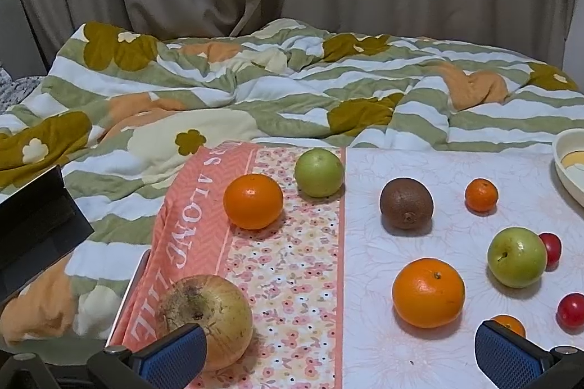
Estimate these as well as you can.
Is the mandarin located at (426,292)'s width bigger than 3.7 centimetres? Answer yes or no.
yes
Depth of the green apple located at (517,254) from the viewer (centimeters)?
approx. 33.8 centimetres
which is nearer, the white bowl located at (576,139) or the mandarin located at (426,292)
the mandarin
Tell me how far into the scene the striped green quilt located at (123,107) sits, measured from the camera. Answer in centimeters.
approx. 90.7 centimetres
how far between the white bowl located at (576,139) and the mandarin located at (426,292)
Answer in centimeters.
approx. 38.1 centimetres
